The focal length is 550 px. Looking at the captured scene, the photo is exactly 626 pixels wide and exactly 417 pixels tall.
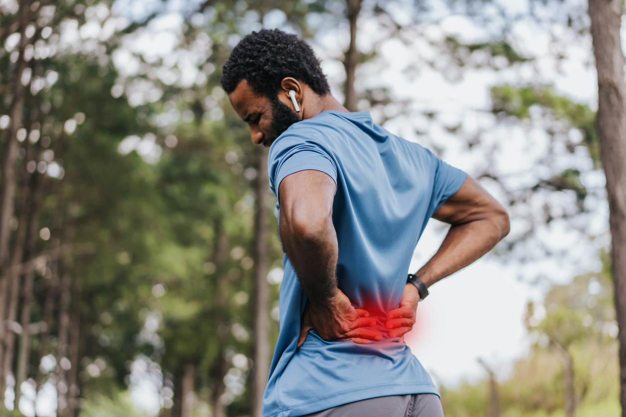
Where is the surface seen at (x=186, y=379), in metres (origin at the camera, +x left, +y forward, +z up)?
(5.42, 23.69, -7.34)

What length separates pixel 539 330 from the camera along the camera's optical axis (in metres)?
7.74

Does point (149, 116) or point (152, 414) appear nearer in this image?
point (149, 116)

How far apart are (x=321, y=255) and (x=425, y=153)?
715mm

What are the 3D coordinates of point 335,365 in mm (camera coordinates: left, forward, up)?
(-54, 1309, -371)

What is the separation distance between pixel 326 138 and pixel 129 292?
56.9 feet

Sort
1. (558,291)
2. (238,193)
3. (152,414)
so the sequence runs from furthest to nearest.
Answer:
(152,414)
(238,193)
(558,291)

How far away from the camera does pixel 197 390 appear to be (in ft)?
86.1

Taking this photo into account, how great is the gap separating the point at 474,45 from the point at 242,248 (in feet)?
53.2

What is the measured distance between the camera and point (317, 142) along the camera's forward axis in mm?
1275

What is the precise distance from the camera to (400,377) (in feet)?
4.45

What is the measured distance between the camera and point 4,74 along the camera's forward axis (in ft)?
33.6

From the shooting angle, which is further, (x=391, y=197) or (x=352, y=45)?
(x=352, y=45)

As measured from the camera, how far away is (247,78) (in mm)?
1567

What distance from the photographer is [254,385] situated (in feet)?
41.6

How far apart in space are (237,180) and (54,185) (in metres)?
5.24

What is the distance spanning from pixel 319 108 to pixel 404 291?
1.94 ft

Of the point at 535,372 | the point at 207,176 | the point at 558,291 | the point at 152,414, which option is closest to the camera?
the point at 535,372

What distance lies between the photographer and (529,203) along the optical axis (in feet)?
29.9

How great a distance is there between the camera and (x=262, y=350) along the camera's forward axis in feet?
43.4

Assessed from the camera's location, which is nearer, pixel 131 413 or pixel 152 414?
pixel 131 413

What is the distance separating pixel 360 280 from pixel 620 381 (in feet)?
10.3

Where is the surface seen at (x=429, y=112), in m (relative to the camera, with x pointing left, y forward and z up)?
(-2.21, 10.50, 1.82)
